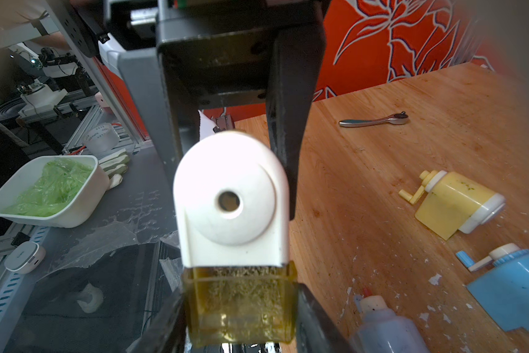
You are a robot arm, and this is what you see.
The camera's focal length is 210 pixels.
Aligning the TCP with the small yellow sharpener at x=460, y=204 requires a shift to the right.
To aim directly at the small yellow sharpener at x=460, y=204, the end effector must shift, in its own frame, down.
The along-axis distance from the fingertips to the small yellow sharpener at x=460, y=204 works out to 176 millimeters.
